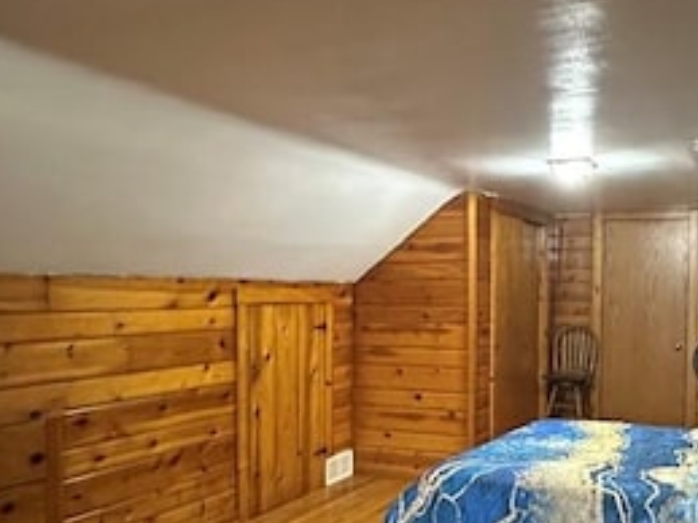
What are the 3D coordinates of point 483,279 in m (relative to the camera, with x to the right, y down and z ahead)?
(0.98, 0.14, 5.05)

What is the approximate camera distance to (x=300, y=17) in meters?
1.90

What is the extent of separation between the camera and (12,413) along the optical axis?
11.0 ft

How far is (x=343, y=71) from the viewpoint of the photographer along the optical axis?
2.32m

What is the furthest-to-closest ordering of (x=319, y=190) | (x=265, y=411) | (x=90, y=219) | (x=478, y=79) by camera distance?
1. (x=265, y=411)
2. (x=319, y=190)
3. (x=90, y=219)
4. (x=478, y=79)

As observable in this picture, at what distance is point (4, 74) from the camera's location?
88.1 inches

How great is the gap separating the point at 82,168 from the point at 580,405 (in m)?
4.36

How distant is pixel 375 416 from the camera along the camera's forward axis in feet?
17.6

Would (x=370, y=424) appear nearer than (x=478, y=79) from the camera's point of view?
No

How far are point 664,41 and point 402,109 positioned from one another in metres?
1.04

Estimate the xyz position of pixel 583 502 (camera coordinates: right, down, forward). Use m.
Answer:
(0.89, 0.91, 2.58)

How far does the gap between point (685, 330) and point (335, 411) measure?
9.14 ft

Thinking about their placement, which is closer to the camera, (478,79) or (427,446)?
(478,79)

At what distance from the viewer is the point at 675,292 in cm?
546

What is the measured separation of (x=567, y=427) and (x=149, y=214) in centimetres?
232

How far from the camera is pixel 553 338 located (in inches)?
235

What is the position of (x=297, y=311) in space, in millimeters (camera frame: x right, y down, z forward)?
(-288, 348, 4931)

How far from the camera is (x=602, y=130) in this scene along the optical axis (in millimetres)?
2951

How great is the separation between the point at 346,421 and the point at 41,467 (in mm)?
2353

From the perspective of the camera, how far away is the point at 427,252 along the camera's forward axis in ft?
16.9

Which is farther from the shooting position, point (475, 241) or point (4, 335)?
point (475, 241)

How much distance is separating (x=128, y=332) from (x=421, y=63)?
2.28m

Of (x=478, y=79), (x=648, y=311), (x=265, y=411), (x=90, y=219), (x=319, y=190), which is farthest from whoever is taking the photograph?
(x=648, y=311)
